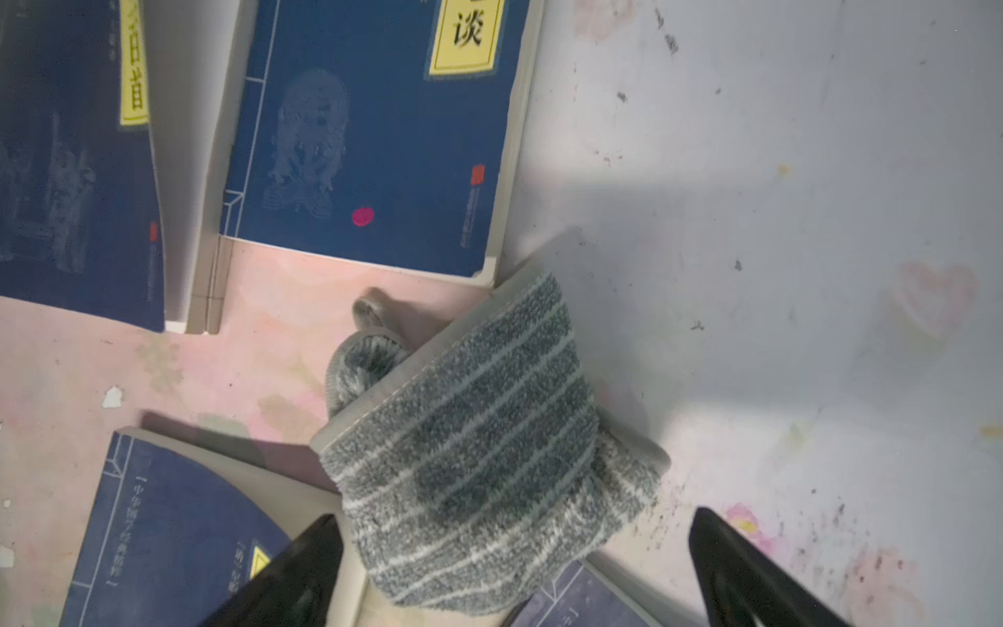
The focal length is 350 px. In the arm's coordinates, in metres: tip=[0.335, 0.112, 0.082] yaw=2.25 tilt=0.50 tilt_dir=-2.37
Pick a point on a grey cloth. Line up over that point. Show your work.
Grey cloth: at (466, 434)
Where the gripper would land: (506, 480)
Error right in the picture ≈ -0.014 m
Error up in the picture ≈ 0.015 m
Picture right, in the arm's axes = (cos(yaw), sin(yaw)) = (cos(2.25), sin(2.25)) = (-0.628, 0.778)
Picture up, in the arm's axes = (-sin(yaw), cos(yaw)) = (-0.778, -0.628)
Move = error right × picture right + error up × picture up = -0.014 × (-0.628, 0.778) + 0.015 × (-0.778, -0.628) = (-0.003, -0.020) m
New position = tip + move = (0.335, 0.112) + (-0.003, -0.020) = (0.332, 0.092) m
Length of the move = √((-0.003)² + (-0.020)²) = 0.02022 m
Lined up to begin with (within 0.02 m)? 0.02022 ≥ 0.02, so no
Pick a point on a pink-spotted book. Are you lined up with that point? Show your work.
Pink-spotted book: at (380, 136)
Where the gripper would land: (506, 480)
Error right in the picture ≈ -0.058 m
Error up in the picture ≈ 0.128 m
Picture right, in the arm's axes = (cos(yaw), sin(yaw)) = (cos(2.25), sin(2.25)) = (-0.628, 0.778)
Picture up, in the arm's axes = (-sin(yaw), cos(yaw)) = (-0.778, -0.628)
Move = error right × picture right + error up × picture up = -0.058 × (-0.628, 0.778) + 0.128 × (-0.778, -0.628) = (-0.063, -0.126) m
New position = tip + move = (0.335, 0.112) + (-0.063, -0.126) = (0.272, -0.014) m
Length of the move = √((-0.063)² + (-0.126)²) = 0.141 m
Lined up (within 0.02 m)? 0.141 ≥ 0.02, so no
